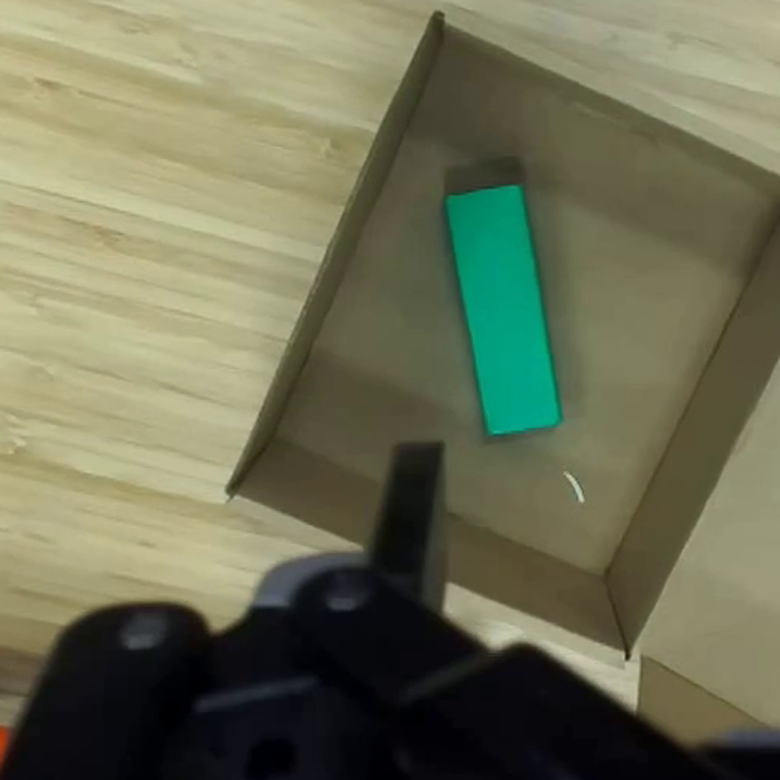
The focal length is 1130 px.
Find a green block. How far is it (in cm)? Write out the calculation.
Position in the image: (482, 212)
Edge pixels: (481, 190), (526, 430)
Apparent span = √((526 − 481)² + (430 − 190)²) = 244 px
Physical span ≈ 9.0 cm
Distance from the camera = focal length × physical span ÷ apparent span = 1130 × 9.0 ÷ 244 = 41.7 cm
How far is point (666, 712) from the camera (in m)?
0.36
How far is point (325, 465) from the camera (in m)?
0.43
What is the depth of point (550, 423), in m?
0.42
